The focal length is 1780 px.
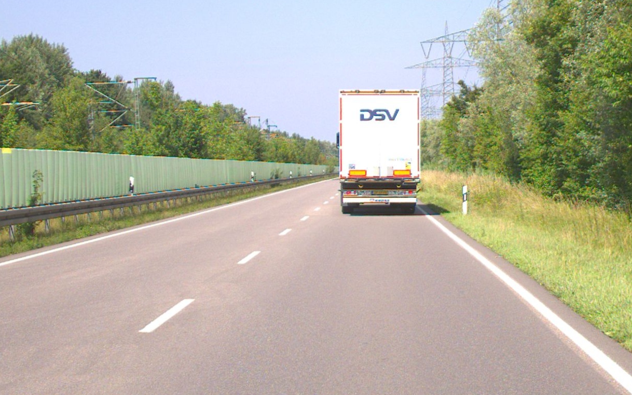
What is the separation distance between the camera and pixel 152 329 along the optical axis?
16234 mm

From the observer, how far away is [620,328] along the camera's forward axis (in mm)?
15972

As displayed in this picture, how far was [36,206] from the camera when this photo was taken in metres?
35.5

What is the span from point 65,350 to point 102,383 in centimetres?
227

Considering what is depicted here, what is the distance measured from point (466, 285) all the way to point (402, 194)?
33.6 metres

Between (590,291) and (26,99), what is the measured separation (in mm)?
38130

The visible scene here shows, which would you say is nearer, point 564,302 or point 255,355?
point 255,355

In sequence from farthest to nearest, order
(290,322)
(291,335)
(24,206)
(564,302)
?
(24,206), (564,302), (290,322), (291,335)

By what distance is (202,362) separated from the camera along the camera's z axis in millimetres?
13784

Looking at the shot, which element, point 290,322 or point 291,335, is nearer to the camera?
point 291,335

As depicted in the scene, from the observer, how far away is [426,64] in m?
54.9

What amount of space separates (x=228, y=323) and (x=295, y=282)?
5.83 metres

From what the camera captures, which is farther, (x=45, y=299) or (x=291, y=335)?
(x=45, y=299)

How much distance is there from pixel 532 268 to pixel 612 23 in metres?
22.0

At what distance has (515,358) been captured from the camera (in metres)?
13.9

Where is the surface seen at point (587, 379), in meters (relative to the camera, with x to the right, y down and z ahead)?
(1.90, 1.27, 12.43)

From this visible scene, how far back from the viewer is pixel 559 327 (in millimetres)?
16412

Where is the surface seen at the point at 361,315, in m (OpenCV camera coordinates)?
(0.46, 1.17, 17.73)

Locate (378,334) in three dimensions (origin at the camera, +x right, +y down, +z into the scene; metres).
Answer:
(0.55, 1.20, 15.71)

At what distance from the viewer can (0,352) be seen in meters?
14.6

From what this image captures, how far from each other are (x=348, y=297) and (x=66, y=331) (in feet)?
14.8

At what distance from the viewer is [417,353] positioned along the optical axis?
46.6 feet

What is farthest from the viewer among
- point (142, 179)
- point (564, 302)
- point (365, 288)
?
point (142, 179)
